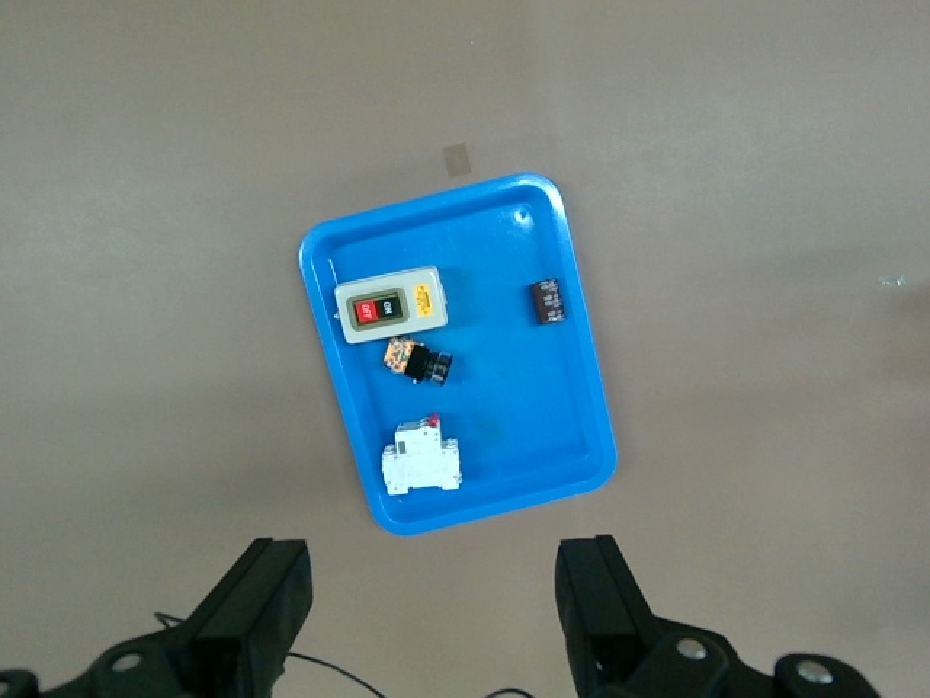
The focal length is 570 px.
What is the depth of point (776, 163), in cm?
57.0
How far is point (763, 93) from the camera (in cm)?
55.8
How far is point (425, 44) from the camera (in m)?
0.542
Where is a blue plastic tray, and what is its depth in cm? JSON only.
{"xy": [520, 400], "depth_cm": 60.3}
